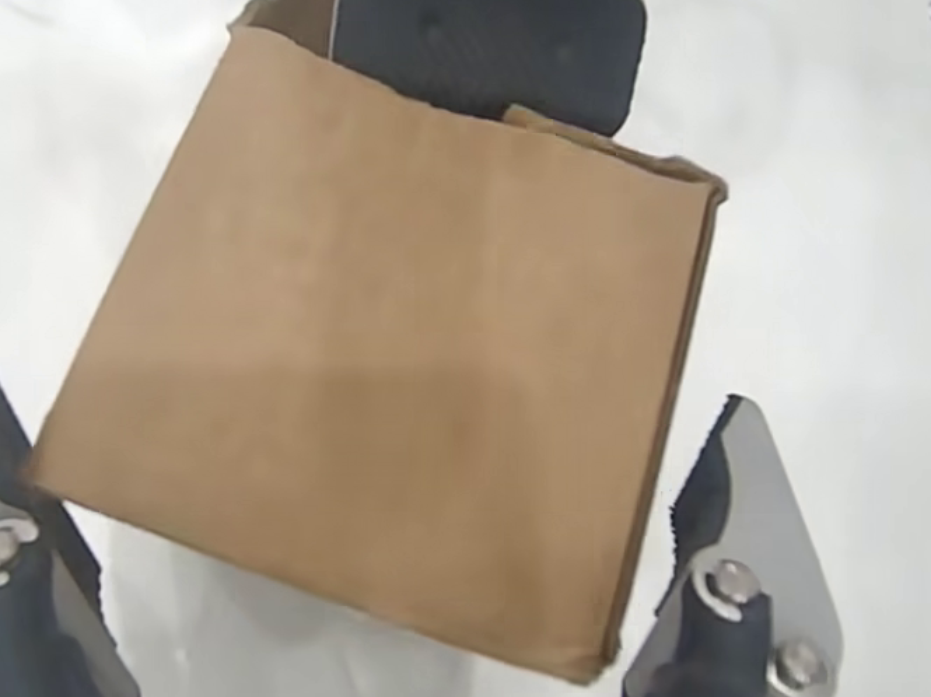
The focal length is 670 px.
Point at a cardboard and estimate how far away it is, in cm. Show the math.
Position in the image: (380, 358)
Endpoints: (152, 200), (673, 398)
Apparent span = sqrt((673 - 152)^2 + (398 - 200)^2) = 557 px
Real span: about 8.6 cm
Depth = focal length * real span / apparent span = 670 * 8.6 / 557 = 10.3 cm
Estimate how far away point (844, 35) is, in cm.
22.1
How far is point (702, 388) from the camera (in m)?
0.181
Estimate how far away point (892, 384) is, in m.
0.185
